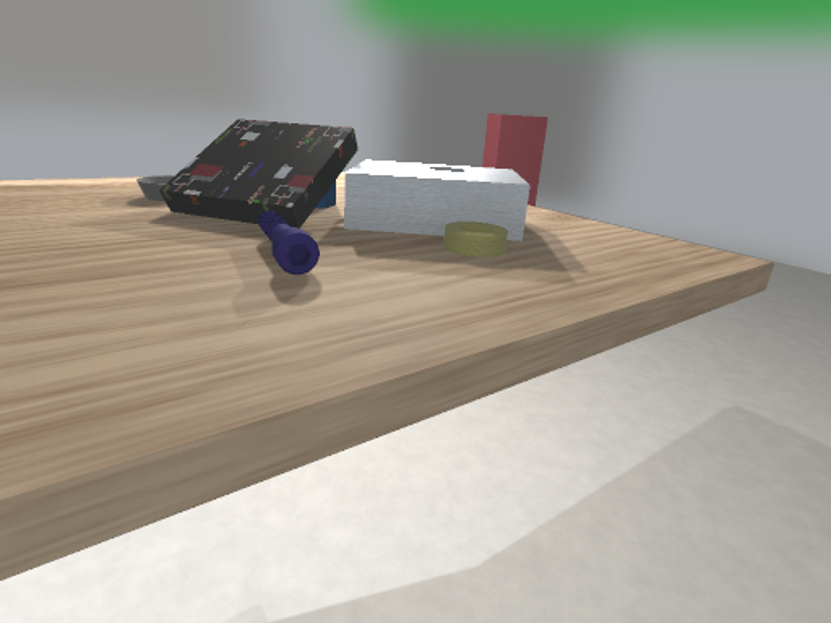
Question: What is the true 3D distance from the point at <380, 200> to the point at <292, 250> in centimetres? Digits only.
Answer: 15.6

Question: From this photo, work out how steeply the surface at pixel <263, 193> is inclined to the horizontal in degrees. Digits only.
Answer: 27

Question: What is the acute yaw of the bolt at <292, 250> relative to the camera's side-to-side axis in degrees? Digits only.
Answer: 65

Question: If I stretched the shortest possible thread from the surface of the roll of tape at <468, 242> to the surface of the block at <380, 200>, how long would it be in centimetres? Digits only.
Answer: 1.4

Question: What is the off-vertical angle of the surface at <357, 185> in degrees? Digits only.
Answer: 0

